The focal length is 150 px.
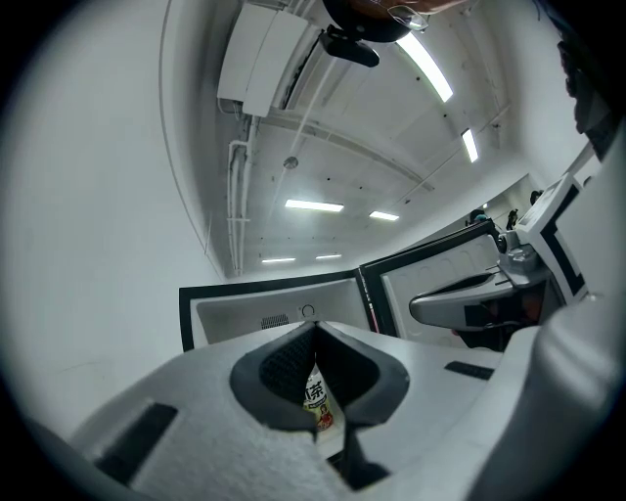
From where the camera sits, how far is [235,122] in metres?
1.356

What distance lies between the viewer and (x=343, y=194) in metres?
3.170

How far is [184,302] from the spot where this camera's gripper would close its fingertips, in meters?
0.245

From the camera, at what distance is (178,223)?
3.642 ft

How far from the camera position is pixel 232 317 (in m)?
0.377

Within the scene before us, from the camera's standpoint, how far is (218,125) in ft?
4.234

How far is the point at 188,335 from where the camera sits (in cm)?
17.8

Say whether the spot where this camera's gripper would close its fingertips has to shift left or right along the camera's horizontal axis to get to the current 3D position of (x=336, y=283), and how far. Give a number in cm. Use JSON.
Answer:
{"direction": "right", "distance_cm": 4.7}

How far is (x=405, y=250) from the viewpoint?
319 millimetres

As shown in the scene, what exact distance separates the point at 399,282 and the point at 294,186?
266.6 centimetres

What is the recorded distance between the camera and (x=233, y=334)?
14.19 inches

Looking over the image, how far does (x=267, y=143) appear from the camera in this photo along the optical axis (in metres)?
1.730

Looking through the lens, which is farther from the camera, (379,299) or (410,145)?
(410,145)

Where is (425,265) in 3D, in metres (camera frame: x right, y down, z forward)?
(0.264, 0.038, 0.299)

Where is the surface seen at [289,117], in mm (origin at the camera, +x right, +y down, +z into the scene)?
(-311, -1632, 1454)

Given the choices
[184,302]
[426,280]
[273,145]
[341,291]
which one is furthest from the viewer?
[273,145]

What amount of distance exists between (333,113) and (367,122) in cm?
59.6

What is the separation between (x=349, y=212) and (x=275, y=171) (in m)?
2.342

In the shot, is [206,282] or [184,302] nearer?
[184,302]

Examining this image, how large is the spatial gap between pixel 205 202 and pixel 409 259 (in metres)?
2.865

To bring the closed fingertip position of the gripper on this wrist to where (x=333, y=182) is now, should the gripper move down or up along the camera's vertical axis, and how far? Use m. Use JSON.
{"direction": "up", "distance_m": 1.385}

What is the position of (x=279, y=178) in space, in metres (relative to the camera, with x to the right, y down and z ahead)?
(-0.601, -1.225, 2.363)

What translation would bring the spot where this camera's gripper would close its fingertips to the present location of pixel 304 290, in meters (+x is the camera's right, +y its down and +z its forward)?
(-0.029, 0.035, 0.204)

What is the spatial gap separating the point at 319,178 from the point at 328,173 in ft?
0.610

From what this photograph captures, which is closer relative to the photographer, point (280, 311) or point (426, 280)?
point (426, 280)

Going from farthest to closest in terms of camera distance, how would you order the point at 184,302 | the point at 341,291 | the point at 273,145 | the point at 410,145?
the point at 410,145 > the point at 273,145 > the point at 341,291 > the point at 184,302

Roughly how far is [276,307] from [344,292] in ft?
0.729
